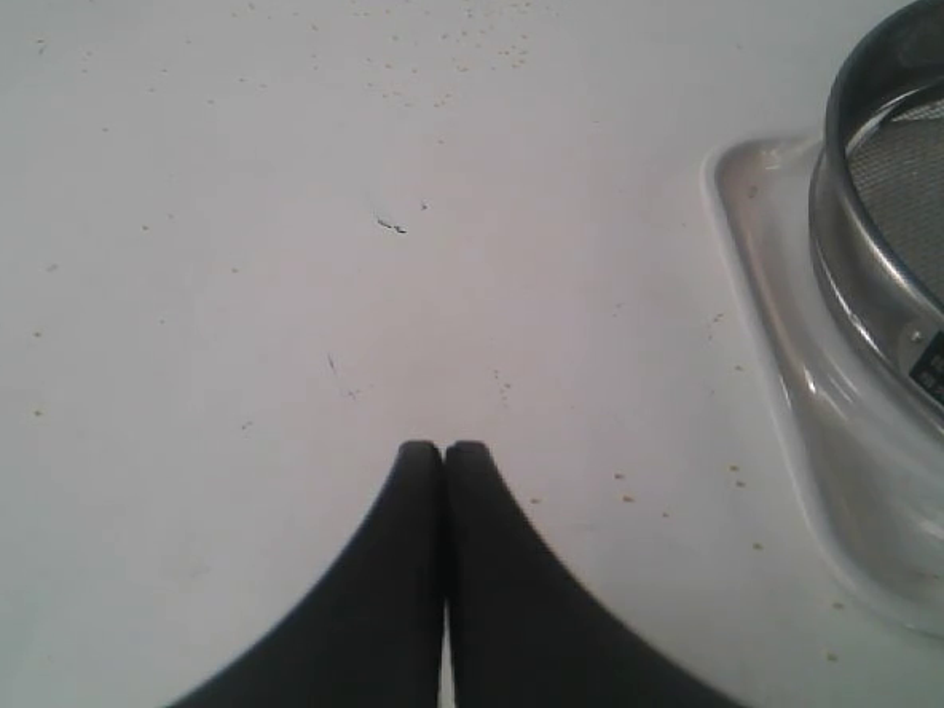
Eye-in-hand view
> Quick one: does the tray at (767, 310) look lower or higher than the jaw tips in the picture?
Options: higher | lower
higher
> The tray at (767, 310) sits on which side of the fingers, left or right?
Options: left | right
right
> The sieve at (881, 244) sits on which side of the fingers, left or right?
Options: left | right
right
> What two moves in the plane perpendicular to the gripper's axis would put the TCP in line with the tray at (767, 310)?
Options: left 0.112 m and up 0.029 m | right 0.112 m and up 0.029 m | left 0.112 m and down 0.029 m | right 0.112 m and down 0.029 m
right 0.112 m and down 0.029 m
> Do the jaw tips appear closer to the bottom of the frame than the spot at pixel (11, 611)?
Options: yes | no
no
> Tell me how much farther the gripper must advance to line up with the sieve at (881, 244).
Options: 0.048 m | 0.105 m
0.105 m
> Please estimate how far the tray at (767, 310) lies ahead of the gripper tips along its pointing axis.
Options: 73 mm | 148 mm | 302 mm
148 mm
